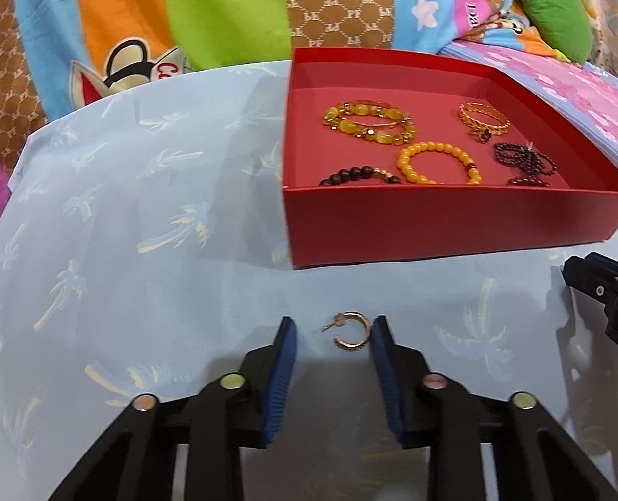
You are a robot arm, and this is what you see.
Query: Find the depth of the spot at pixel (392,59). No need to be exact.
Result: About 27 cm.
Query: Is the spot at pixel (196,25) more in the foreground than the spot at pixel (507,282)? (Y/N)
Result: N.
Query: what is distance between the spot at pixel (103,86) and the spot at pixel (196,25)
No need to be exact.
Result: It's about 14 cm.
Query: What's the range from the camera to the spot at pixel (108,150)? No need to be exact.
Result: Maybe 25 cm.
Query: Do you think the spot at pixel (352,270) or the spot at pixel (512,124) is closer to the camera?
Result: The spot at pixel (352,270) is closest.
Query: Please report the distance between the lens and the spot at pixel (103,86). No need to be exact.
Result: 28 cm.
